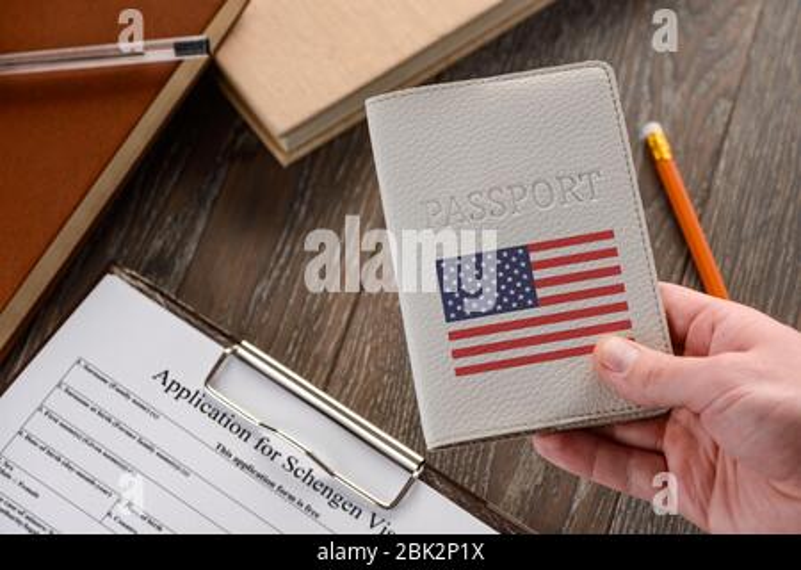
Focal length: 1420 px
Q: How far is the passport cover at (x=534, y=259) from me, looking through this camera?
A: 546 mm
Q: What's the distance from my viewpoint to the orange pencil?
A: 626 mm
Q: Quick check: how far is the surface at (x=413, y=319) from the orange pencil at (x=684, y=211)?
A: 151 mm
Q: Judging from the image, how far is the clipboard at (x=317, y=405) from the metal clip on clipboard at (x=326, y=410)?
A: 4 mm
